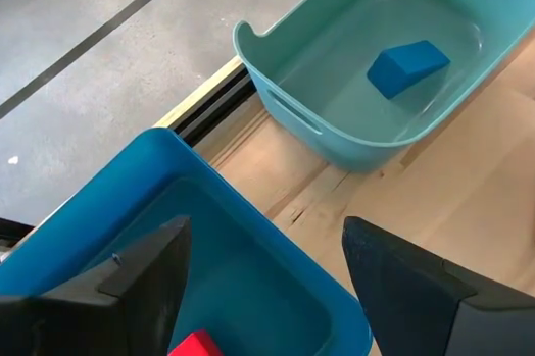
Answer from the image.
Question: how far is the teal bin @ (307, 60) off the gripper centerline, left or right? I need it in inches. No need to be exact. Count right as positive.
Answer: 2

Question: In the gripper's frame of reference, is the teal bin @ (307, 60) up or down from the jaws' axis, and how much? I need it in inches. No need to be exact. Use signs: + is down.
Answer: -2

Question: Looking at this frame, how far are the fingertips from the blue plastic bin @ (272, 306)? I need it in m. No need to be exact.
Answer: 0.14

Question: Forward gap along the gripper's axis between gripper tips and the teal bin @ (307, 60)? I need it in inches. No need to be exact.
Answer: 9

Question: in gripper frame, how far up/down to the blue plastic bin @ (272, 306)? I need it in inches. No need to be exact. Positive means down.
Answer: 4

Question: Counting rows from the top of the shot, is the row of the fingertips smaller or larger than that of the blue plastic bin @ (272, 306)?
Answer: smaller

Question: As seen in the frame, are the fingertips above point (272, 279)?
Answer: yes

